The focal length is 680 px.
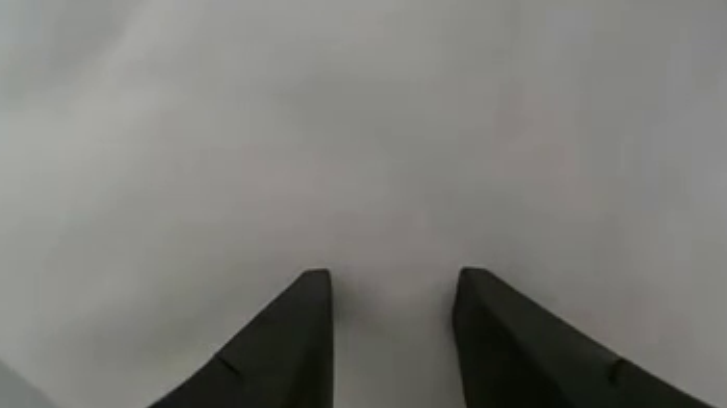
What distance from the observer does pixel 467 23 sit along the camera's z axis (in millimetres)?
118

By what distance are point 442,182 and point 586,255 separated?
0.027 metres

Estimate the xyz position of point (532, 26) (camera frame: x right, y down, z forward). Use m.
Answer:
(0.029, -0.031, 0.118)

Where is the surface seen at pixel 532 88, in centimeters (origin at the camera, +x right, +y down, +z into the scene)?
(2.9, -2.0, 11.7)

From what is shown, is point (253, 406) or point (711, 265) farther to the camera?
point (711, 265)

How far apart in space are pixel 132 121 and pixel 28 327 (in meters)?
0.040

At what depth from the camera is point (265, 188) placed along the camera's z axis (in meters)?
0.117

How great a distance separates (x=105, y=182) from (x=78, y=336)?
27 millimetres

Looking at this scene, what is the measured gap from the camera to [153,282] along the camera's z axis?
11.5 centimetres

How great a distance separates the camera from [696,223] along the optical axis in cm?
11.5

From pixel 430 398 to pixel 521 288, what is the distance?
2.4 centimetres

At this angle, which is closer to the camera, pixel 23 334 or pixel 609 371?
pixel 609 371

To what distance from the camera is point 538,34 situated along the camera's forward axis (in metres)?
0.118

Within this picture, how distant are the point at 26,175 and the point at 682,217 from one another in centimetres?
11.3

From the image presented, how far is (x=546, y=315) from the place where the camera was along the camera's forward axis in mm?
88

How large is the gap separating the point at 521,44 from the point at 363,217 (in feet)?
0.133

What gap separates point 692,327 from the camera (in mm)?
114

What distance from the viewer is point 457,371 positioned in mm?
113

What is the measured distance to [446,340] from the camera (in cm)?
11.4

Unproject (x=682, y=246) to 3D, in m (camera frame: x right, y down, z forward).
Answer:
(0.053, 0.007, 0.115)

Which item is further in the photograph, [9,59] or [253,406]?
[9,59]
